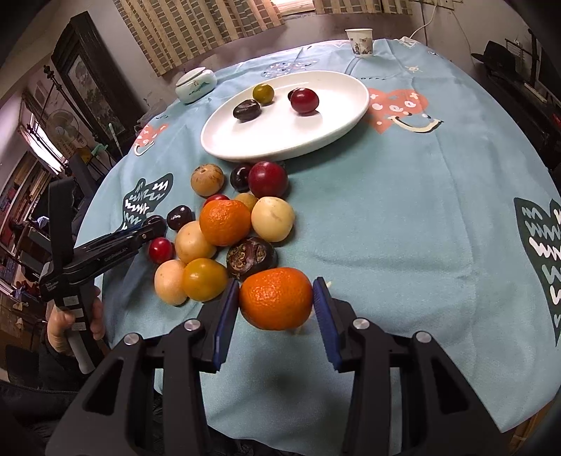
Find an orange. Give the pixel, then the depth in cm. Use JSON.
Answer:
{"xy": [276, 298], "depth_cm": 10.4}

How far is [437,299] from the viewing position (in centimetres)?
12.0

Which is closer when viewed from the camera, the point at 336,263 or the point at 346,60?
the point at 336,263

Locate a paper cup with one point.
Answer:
(359, 42)

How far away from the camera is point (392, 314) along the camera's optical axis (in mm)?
129

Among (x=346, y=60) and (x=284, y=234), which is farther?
(x=346, y=60)

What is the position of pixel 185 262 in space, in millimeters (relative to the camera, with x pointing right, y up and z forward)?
(-91, -32, 197)

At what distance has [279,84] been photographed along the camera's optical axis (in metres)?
0.344

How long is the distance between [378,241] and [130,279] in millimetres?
293

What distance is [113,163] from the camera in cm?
158.4

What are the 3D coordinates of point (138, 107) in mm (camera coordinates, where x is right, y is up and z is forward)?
(-1142, 998, 1288)

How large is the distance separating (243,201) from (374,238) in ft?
0.412

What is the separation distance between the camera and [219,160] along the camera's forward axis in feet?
0.978

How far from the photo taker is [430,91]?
0.782ft

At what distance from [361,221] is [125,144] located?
194.2cm

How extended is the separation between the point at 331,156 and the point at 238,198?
0.116 metres

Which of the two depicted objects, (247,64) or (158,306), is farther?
(247,64)

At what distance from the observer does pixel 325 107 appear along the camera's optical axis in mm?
280

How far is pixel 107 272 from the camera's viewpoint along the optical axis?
0.257 meters

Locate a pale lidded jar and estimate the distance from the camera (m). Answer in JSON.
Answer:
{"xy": [195, 84], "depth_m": 0.496}
